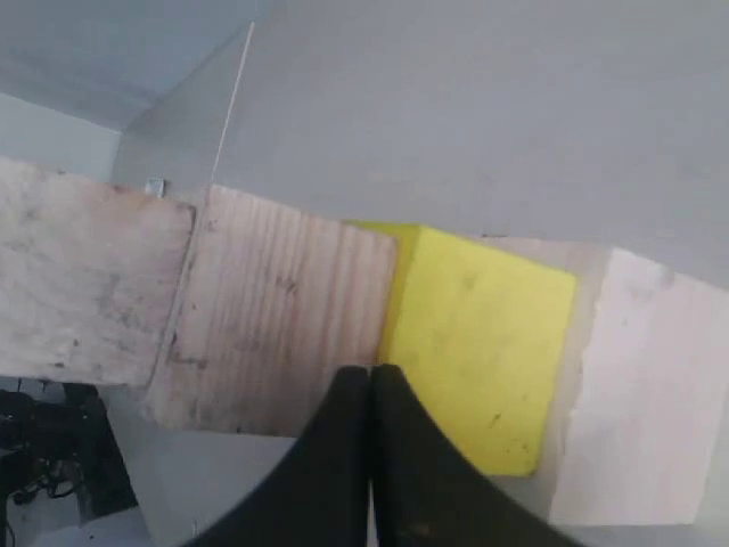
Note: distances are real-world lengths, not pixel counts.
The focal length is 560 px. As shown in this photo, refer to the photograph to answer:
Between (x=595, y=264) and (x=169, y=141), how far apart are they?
3.780 ft

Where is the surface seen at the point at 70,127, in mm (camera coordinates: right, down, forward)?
(-919, -386, 1780)

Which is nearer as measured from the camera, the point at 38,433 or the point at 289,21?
the point at 289,21

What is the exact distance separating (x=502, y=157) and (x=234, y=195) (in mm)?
237

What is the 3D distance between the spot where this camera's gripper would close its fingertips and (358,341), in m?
0.019

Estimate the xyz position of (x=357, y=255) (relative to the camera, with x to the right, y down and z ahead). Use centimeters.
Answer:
(-0.1, 0.1, 13.2)

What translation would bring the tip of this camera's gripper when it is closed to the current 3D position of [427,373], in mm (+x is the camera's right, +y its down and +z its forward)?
(15, -3, 19)

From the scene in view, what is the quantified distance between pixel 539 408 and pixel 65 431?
116.2 cm

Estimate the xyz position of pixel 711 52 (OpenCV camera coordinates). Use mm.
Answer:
(145, -82, 236)

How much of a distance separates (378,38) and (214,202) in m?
0.418

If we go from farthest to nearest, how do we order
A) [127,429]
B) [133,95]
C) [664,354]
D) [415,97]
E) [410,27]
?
[133,95], [127,429], [410,27], [415,97], [664,354]

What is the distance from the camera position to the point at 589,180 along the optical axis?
10.66 inches

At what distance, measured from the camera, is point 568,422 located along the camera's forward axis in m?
0.158

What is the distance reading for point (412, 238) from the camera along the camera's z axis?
13.7cm

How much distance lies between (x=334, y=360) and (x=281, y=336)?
1.5cm

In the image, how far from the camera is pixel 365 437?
0.093 metres

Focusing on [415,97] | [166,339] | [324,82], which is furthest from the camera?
[324,82]

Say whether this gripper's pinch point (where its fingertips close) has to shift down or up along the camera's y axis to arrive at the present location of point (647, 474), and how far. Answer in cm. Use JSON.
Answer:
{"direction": "down", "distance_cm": 3.7}

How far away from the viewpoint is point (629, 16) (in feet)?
0.903

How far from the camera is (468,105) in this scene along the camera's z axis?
36.4 centimetres

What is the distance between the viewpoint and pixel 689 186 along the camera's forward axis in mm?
229

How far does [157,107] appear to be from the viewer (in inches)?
55.38

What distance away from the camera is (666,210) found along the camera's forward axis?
23.5 centimetres

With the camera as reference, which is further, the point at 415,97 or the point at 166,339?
the point at 415,97

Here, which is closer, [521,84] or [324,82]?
[521,84]

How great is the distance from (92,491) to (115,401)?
0.238 meters

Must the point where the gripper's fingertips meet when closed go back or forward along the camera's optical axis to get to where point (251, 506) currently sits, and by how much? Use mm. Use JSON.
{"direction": "back", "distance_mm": 51}
